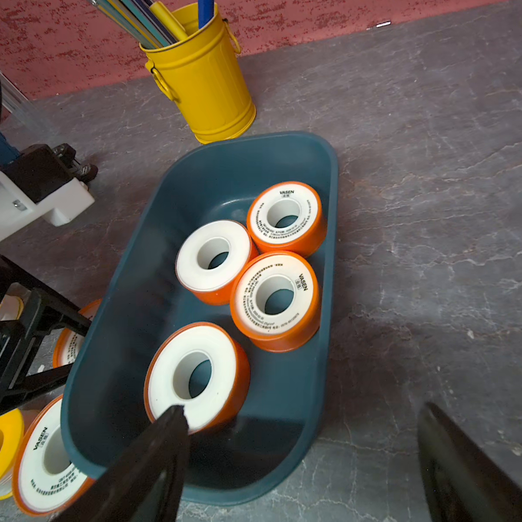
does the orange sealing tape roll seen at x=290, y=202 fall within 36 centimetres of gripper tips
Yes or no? yes
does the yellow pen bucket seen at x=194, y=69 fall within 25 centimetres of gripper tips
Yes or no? no
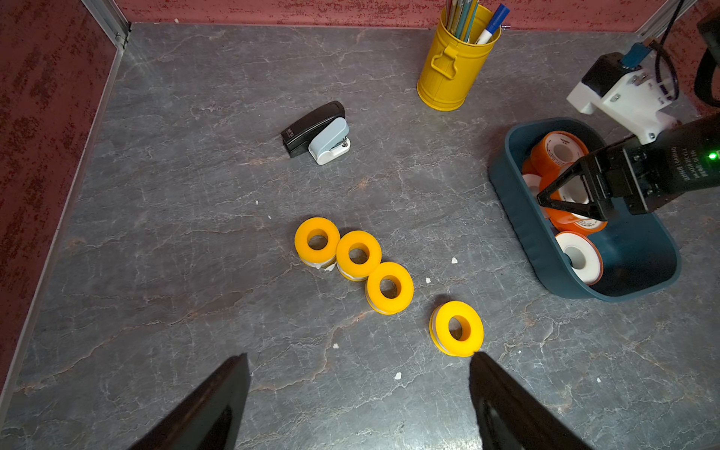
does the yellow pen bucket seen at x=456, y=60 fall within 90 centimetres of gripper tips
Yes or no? yes
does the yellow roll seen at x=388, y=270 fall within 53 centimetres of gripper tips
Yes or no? yes
